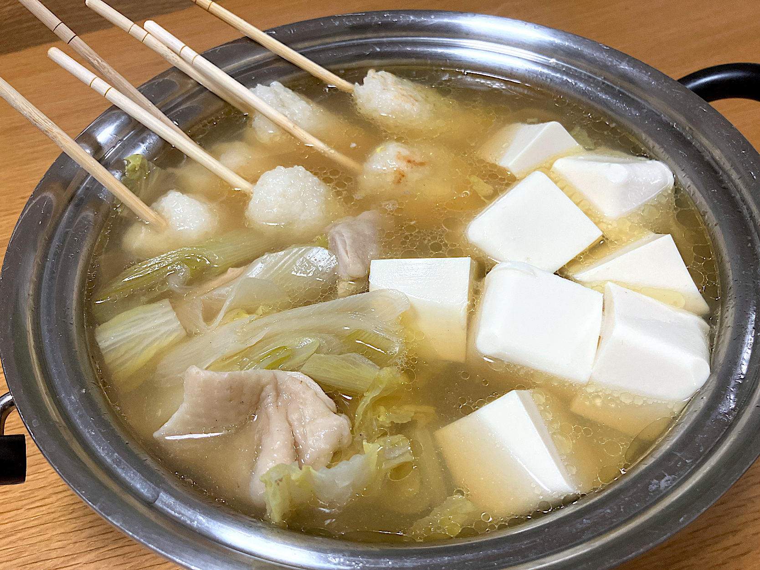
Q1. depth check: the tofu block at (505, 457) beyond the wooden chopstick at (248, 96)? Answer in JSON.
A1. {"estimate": false}

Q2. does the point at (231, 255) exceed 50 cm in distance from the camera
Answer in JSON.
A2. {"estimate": false}

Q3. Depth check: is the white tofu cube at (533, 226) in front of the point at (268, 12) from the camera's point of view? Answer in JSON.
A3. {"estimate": true}

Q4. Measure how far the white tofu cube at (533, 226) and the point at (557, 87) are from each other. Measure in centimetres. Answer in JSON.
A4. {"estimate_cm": 8.4}

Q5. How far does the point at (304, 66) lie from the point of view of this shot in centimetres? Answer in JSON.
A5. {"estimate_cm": 34.9}

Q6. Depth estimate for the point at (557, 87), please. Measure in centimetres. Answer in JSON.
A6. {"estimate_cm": 34.7}

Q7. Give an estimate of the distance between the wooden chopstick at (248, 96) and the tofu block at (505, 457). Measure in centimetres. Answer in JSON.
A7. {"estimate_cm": 19.1}

